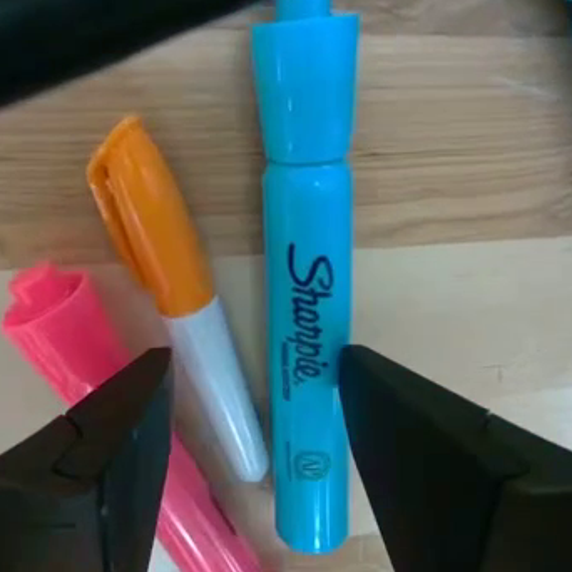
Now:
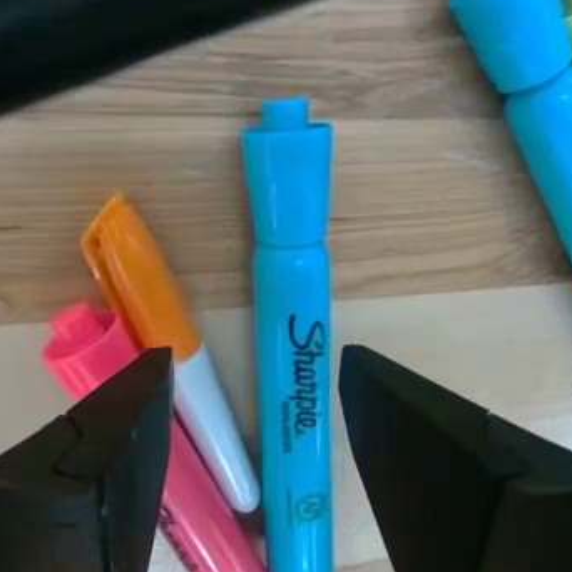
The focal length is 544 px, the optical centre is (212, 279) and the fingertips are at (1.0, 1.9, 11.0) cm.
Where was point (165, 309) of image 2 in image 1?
[174, 250]
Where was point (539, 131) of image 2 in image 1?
out of view
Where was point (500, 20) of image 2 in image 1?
out of view
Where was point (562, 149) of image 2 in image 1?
out of view
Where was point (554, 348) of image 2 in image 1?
out of view
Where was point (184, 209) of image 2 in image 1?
[198, 139]
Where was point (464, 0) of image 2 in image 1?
out of view
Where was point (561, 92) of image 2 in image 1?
out of view
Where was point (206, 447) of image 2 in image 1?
[215, 413]
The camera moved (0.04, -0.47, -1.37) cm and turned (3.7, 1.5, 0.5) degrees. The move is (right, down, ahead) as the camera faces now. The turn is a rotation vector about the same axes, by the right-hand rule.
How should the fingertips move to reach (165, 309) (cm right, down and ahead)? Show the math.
Match in image 1: (174, 250)
Lens distortion: small
Without the rotation = (174, 250) rotated by (-3.7, -1.5, -0.5) degrees = (160, 286)
Disparity in y = 286 - 309 = -23 px
Pixels from centre = 286 - 279 = 7 px
Depth = (focal length × move down - pixels from centre × move ahead) / disparity = (544 × (-0.47) - 7 × (-1.37)) / (-23) = (-255.68 - (-9.59)) / (-23) = -246.09 / (-23) = 10.7 cm
Right of the camera = (x - centre x) × depth / focal length = (165 - 212) × 10.7 / 544 = -0.9 cm
Down from the camera = (y - centre y) × depth / focal length = (309 - 279) × 10.7 / 544 = 0.6 cm
From the fingertips = (right, down, depth) - fingertips = (-0.9, 0.6, 10.7) - (1.0, 1.9, 11.0) = (-1.9, -1.3, -0.3) cm
Between the fingers? maybe
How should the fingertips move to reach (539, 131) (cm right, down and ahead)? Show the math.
Match in image 1: out of view, so can't triangulate
Depth ≈ 11.7 cm
Right of the camera = (x - centre x) × depth / focal length = (539 - 212) × 11.7 / 544 = 7.0 cm
Down from the camera = (y - centre y) × depth / focal length = (131 - 279) × 11.7 / 544 = -3.2 cm
From the fingertips = (right, down, depth) - fingertips = (7.0, -3.2, 11.7) - (1.0, 1.9, 11.0) = (6.0, -5.1, 0.7) cm
Between the fingers? no
